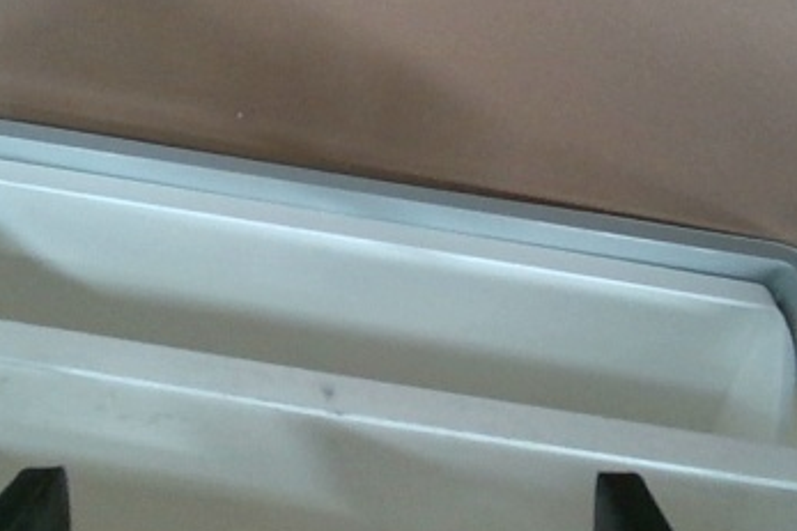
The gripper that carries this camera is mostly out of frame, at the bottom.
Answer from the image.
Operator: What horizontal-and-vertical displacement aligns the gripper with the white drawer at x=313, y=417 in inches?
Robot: 0.2 inches to the left; 0.4 inches up
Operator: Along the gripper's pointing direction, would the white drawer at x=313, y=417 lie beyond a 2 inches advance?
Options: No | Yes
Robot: No
